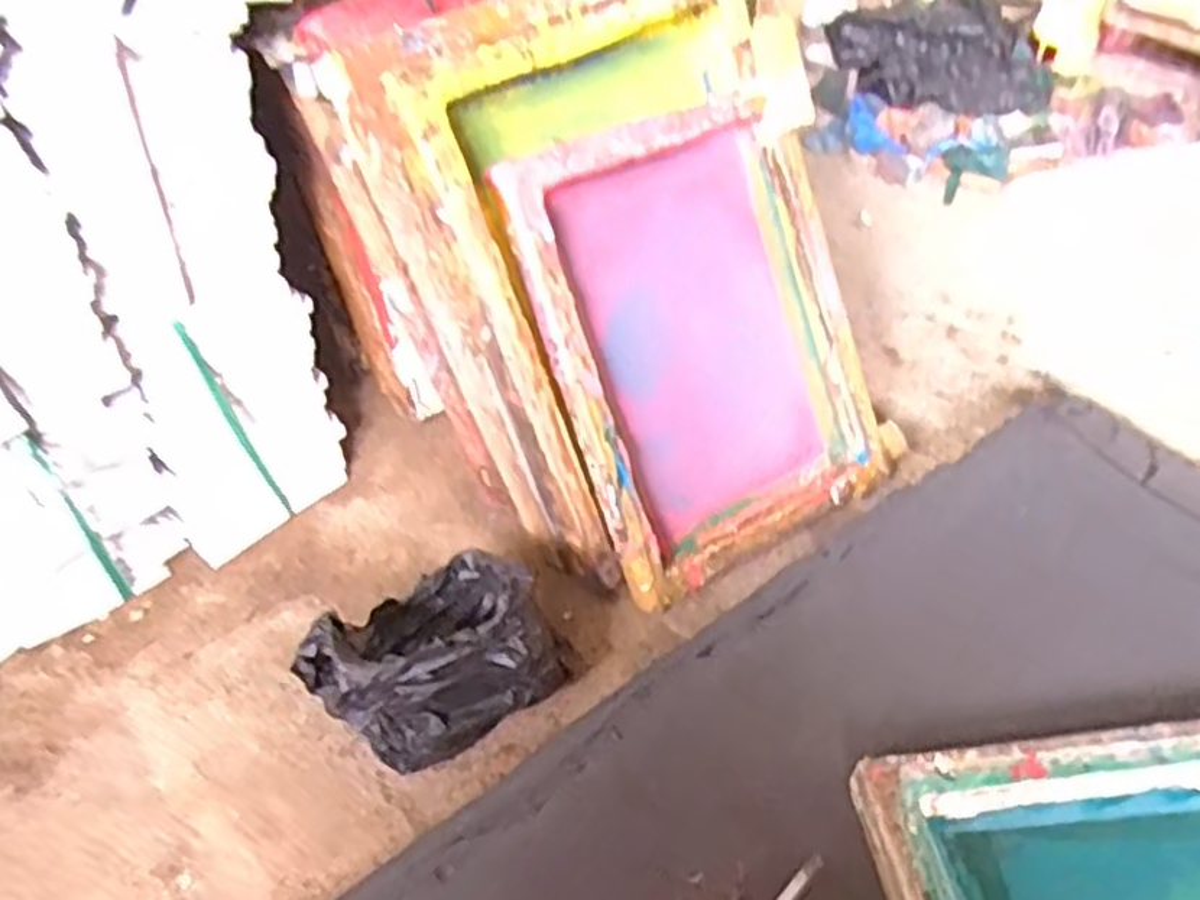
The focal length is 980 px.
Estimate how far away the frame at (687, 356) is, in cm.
85.6
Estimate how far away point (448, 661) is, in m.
0.708
